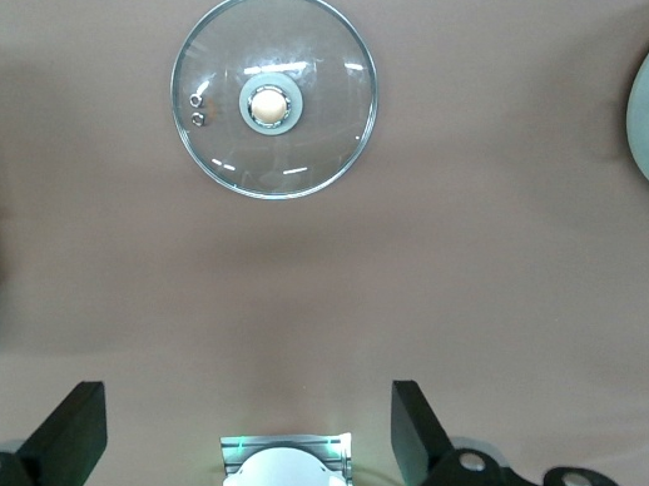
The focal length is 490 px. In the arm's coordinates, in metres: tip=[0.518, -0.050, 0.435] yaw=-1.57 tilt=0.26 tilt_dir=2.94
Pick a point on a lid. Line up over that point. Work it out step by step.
Lid: at (275, 78)
Going straight down, the gripper lands at: (290, 135)
Gap right in the picture: about -0.016 m
Gap up in the picture: about 0.066 m
Picture right, in the arm's axes = (cos(yaw), sin(yaw)) = (cos(-1.57), sin(-1.57)) = (0.001, -1.000)
Picture up, in the arm's axes = (-sin(yaw), cos(yaw)) = (1.000, 0.001)
Move = gap right * picture right + gap up * picture up = -0.016 * (0.001, -1.000) + 0.066 * (1.000, 0.001) = (0.066, 0.016) m
Target = tip + move = (0.518, -0.050) + (0.066, 0.016) = (0.584, -0.034) m
Length of the move = sqrt(0.066^2 + 0.016^2) = 0.068 m
Lined up to begin with (within 0.02 m)? 0.068 >= 0.02, so no
